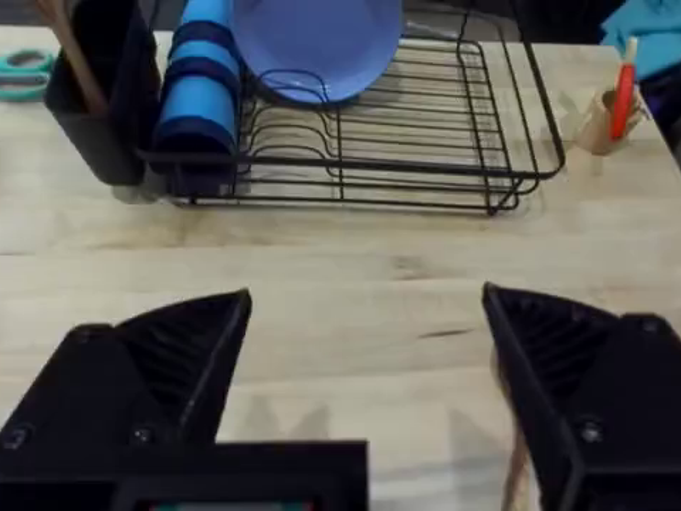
(1) Can you tell how far the spoon near <512, 476> is from the camera in inches?
Solution: Maybe 17.0 inches.
(2) Can you tell how far the point at <16, 36> is from the camera in inches?
Solution: Maybe 24.8 inches.
(3) Can you tell how far the point at <517, 71> is from the camera in inches?
Solution: Maybe 27.2 inches.
(4) Can you tell how far the point at <7, 40> is from the camera in inches?
Solution: Maybe 24.6 inches.
(5) Can you tell how far the point at <667, 169> is from the camera in inches?
Solution: Maybe 24.5 inches.
(6) Can you tell how far the point at <321, 212> is from the camera in inches?
Solution: Maybe 21.4 inches.
